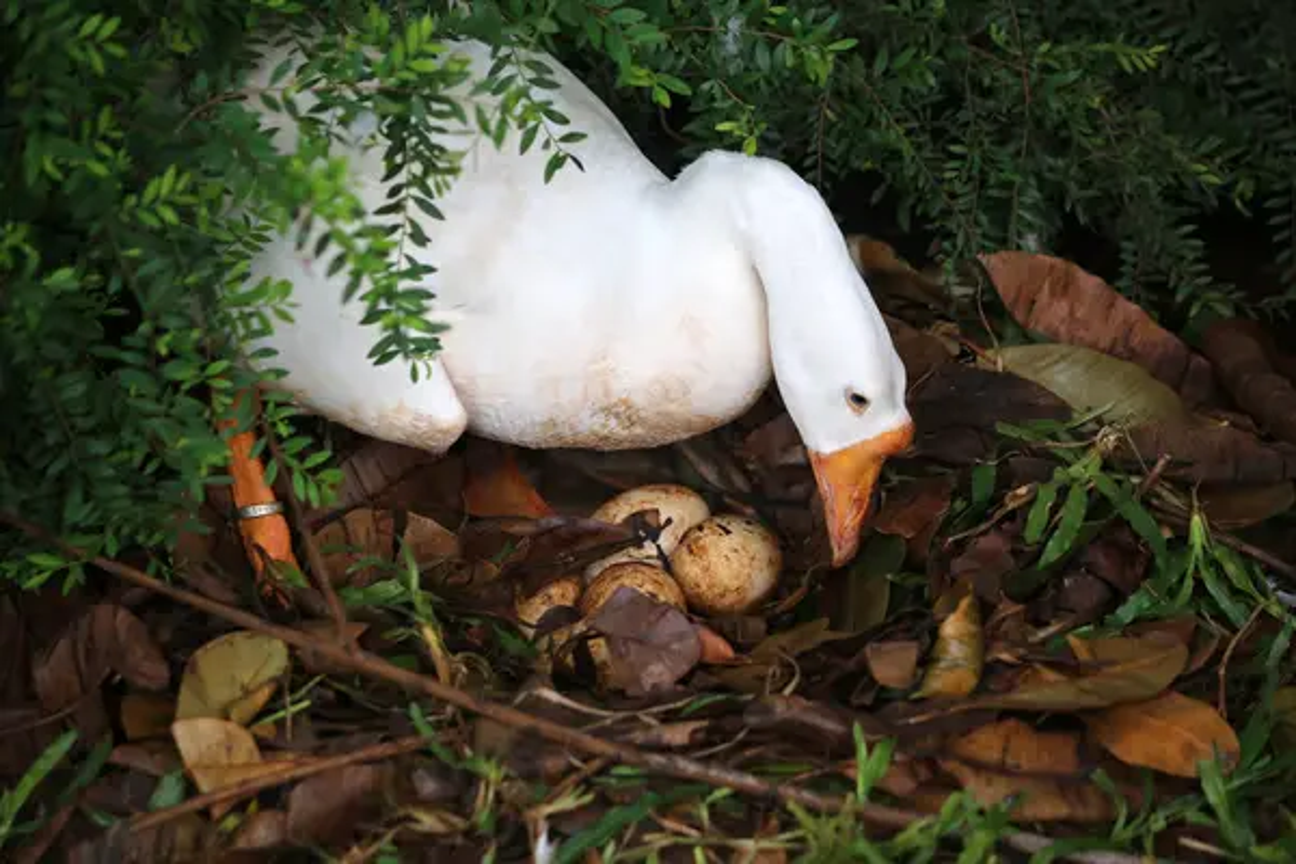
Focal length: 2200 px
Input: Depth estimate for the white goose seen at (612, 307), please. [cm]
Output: Somewhere near 146.5 cm.
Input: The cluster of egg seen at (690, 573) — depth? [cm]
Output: Depth: 153.4 cm.
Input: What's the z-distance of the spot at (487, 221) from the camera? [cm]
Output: 147.2 cm, roughly.
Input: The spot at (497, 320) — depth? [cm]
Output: 147.0 cm.
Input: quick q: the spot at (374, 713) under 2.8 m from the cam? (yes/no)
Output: Yes
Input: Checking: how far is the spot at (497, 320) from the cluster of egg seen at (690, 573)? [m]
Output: Around 0.226 m, point to point.
